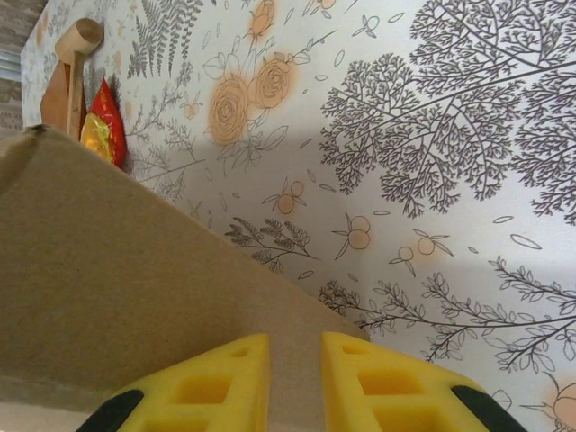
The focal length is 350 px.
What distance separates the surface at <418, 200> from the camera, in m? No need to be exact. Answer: approximately 0.14 meters
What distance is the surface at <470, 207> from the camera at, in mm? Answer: approximately 125 millimeters
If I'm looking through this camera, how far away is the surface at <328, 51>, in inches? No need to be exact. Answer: approximately 7 inches
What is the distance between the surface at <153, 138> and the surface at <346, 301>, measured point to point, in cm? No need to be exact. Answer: approximately 22 centimeters
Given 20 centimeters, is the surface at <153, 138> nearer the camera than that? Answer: nope
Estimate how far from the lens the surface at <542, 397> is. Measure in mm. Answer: approximately 111 millimeters
